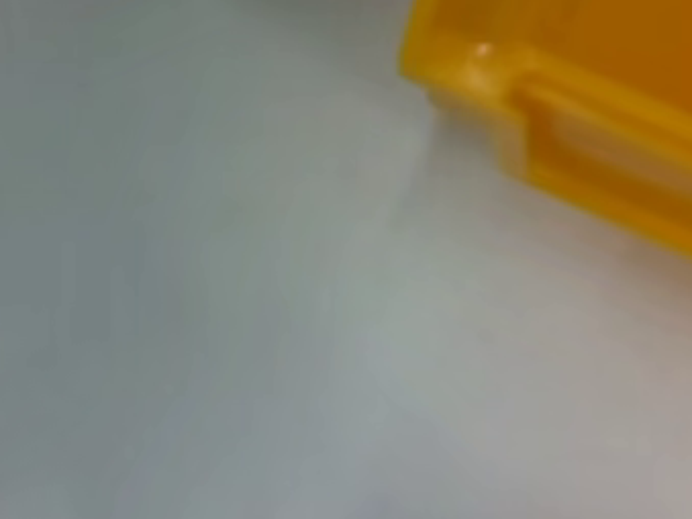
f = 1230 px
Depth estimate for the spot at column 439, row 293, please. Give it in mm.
~204 mm

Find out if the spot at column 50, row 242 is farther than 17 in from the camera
nope

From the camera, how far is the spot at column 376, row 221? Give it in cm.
~20.6 cm

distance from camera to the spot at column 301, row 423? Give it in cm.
~20.2 cm

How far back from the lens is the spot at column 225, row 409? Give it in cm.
~20.3 cm

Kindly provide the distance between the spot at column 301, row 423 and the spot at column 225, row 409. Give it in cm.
~1.3 cm

